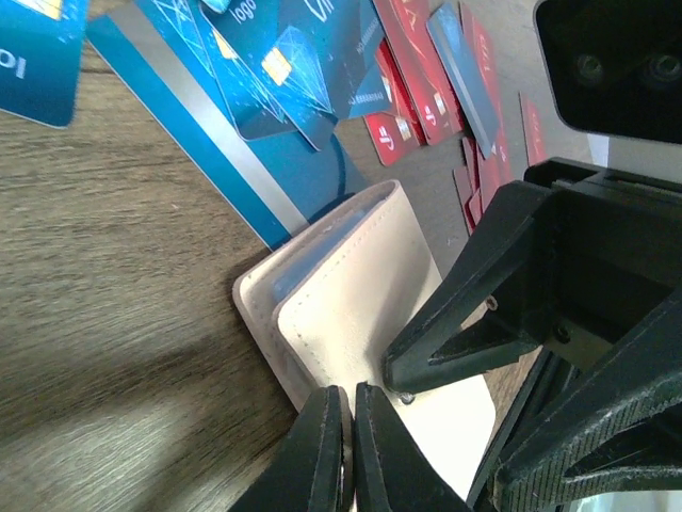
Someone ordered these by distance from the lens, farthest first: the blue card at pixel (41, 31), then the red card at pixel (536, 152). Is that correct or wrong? Wrong.
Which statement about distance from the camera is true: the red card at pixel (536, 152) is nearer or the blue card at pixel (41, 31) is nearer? The blue card is nearer.
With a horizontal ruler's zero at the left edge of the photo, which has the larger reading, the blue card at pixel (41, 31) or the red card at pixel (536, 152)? The red card.
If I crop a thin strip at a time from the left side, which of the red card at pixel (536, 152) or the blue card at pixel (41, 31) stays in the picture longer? The red card.
